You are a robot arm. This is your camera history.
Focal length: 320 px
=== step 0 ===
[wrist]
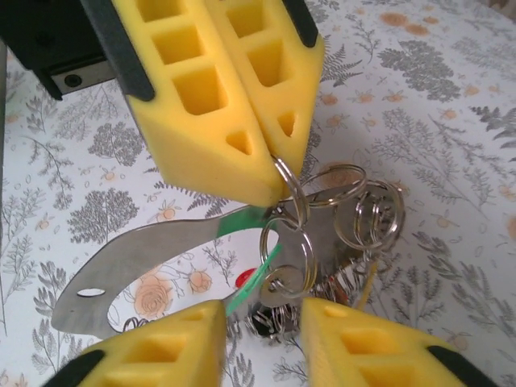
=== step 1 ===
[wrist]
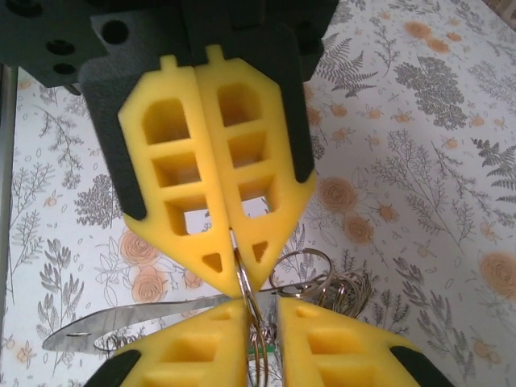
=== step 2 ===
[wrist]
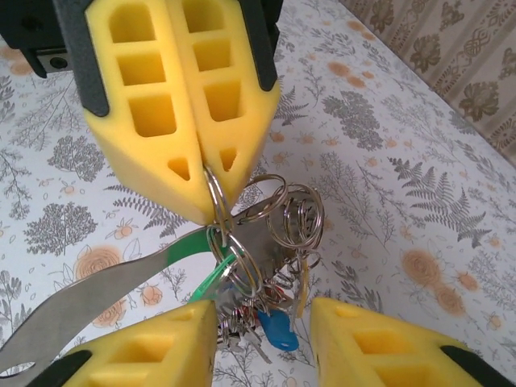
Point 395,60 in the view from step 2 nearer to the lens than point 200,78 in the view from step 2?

no

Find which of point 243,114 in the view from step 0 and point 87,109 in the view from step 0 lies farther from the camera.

point 87,109 in the view from step 0

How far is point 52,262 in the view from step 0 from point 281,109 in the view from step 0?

27.3 centimeters

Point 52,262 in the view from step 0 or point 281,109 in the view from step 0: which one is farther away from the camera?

point 52,262 in the view from step 0

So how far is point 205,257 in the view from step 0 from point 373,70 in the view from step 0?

32.0 centimeters

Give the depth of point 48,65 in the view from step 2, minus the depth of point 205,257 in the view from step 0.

-13.9 centimeters

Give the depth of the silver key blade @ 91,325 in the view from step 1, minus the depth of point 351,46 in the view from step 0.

-18.7 centimeters

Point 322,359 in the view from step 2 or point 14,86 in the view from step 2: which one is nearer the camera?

point 322,359 in the view from step 2

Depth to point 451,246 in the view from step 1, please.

30.6 centimeters

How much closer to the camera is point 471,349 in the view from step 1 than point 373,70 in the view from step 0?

14.3 centimeters

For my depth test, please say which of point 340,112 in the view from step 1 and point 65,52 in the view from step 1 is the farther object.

point 340,112 in the view from step 1

